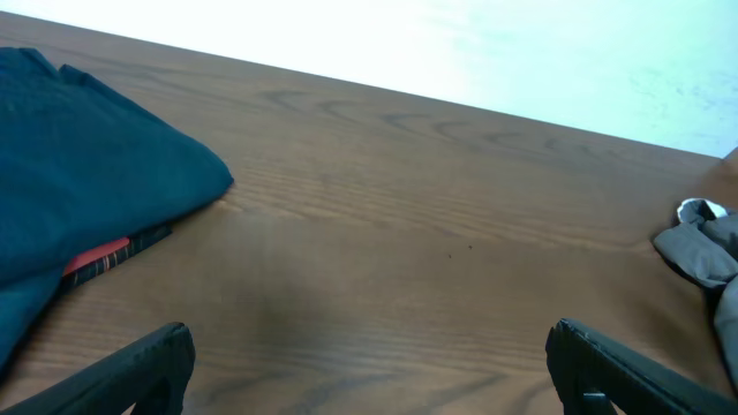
- you're the gripper. is the navy cloth at (106, 173) less than 20 centimeters from your fingertips?
- no
